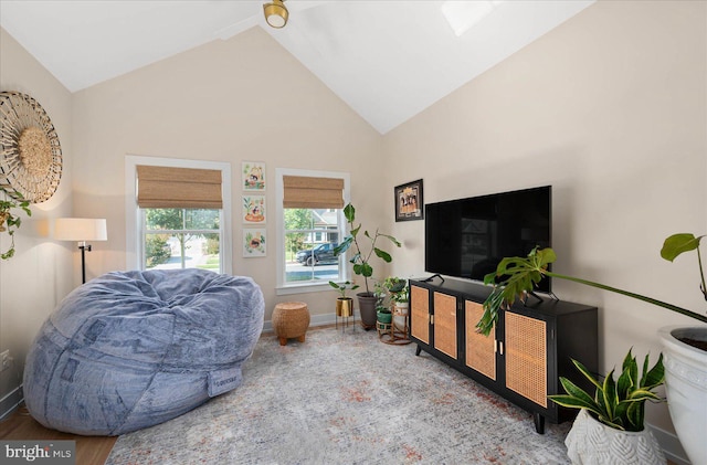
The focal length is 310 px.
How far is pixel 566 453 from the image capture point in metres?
1.76

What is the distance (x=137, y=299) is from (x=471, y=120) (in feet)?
10.7

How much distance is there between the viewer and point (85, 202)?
3.33m

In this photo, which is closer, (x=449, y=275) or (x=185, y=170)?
(x=449, y=275)

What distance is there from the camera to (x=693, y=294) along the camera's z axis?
5.42 ft

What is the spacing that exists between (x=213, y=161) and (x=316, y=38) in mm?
1881

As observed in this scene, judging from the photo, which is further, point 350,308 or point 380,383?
point 350,308

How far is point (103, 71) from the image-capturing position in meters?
3.24

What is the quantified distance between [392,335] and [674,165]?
2.77 meters

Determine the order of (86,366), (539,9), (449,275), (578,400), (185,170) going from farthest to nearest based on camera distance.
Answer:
(185,170) > (449,275) > (539,9) > (86,366) > (578,400)

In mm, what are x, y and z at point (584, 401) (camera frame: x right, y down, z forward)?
(1164, 850, 1584)

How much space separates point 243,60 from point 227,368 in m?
3.59

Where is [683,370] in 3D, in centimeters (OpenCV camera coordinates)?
(131, 55, 125)

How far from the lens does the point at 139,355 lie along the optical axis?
200 cm

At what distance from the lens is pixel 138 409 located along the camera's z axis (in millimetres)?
1966

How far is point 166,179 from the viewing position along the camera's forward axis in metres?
3.59

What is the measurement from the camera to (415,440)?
1.90 meters

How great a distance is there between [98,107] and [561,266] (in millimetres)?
4663

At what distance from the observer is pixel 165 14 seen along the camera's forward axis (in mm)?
2898

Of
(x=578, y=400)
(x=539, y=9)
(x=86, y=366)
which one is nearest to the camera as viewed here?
(x=578, y=400)

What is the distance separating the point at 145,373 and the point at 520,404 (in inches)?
95.8

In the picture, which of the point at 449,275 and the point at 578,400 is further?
the point at 449,275

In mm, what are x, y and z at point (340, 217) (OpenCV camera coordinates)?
(-183, -223, 4543)
